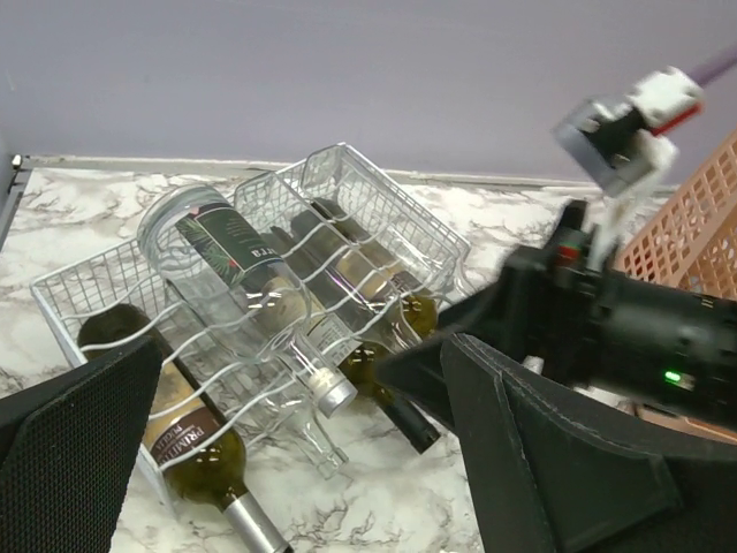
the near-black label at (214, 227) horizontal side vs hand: left
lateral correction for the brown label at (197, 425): left
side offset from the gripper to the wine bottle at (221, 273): left: 7.5 centimeters
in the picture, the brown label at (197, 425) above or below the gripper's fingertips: below
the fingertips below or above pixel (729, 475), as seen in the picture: above
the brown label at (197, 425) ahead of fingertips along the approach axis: 10.1 centimeters
